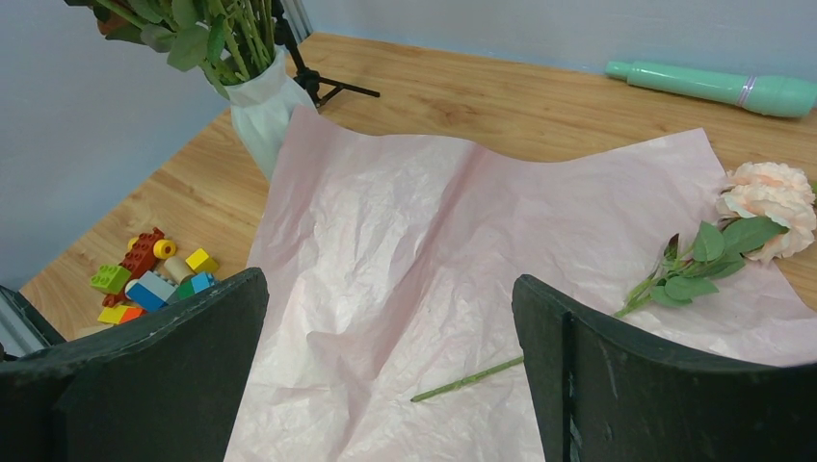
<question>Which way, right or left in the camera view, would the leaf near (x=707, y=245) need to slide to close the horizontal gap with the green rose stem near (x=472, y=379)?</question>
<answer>left</answer>
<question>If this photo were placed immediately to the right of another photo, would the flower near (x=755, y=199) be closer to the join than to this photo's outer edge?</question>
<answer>no</answer>
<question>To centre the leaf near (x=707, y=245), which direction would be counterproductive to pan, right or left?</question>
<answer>left</answer>
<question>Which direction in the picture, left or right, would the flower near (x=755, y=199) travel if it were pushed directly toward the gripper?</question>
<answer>left</answer>
